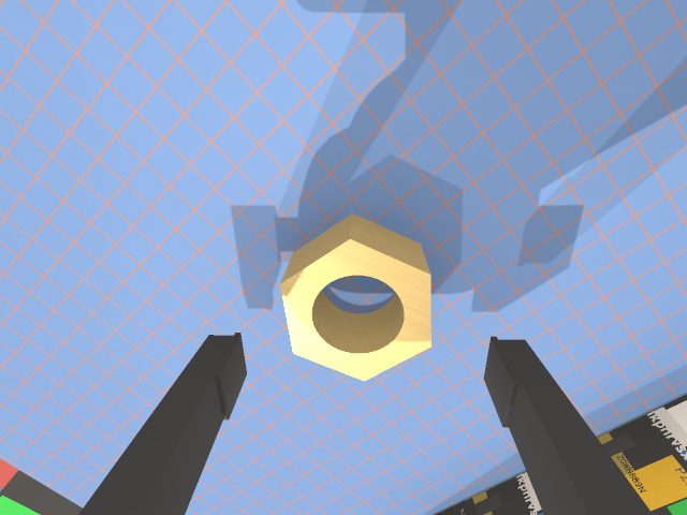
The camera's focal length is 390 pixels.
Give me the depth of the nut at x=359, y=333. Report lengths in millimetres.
118 mm
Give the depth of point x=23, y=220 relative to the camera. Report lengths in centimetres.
12.0 cm
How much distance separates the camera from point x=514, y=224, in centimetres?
11.3 cm
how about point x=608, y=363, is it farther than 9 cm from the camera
Yes
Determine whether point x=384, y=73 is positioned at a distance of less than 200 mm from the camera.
Yes
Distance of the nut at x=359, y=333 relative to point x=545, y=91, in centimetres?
8.1 cm
